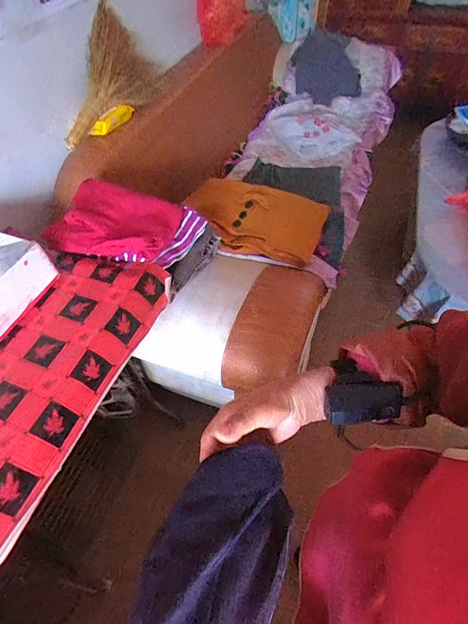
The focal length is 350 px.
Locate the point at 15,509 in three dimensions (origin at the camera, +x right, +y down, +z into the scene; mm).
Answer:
(-312, 282, 493)

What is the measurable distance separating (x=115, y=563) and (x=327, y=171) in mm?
1643

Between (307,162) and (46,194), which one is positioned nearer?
(46,194)

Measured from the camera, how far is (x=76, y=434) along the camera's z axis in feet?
1.859

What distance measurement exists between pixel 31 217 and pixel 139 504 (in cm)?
97.7

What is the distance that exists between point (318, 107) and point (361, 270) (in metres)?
0.978

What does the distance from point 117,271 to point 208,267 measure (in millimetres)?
262

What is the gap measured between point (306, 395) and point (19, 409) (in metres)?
0.470

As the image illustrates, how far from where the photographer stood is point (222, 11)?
52.41 inches

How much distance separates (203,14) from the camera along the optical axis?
4.485 ft

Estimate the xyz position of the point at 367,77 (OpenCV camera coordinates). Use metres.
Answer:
(0.679, -1.187, 1.755)

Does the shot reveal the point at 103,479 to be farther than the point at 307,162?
No

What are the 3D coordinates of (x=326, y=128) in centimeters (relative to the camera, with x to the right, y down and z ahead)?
(44.7, -88.7, 167.6)

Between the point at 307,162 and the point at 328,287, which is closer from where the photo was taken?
the point at 328,287

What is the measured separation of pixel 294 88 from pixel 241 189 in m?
1.089

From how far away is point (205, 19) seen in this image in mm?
1381

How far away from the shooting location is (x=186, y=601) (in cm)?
24.1

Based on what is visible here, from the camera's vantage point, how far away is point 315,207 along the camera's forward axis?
107.1 cm

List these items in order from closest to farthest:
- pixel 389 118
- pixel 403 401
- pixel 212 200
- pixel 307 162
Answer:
pixel 403 401
pixel 212 200
pixel 307 162
pixel 389 118

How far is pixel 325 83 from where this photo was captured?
1.746m

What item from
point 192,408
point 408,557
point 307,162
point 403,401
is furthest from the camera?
point 307,162

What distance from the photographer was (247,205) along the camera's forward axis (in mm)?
1104

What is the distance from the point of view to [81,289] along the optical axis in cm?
70.6
